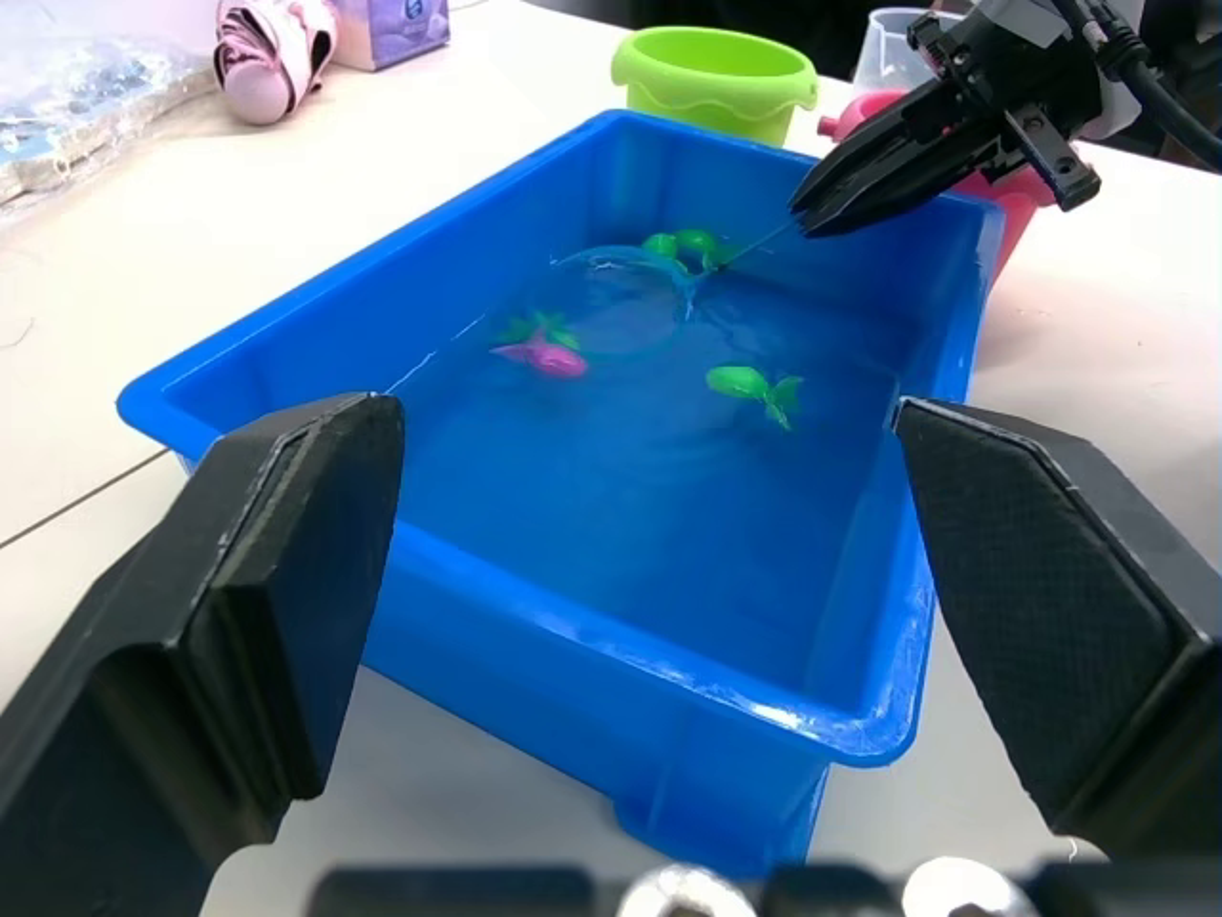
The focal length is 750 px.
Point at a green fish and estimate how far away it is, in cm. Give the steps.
Position in the image: (728, 381)
Edge pixels: (708, 387), (796, 404)
Apparent size = sqrt((796 - 708)^2 + (404 - 387)^2) = 90 px
Actual size: about 3.4 cm
Distance = focal length * actual size / apparent size = 750 * 3.4 / 90 = 28.3 cm
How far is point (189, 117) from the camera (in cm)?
50.6
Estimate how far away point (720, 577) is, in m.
0.220
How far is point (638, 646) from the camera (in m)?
0.122
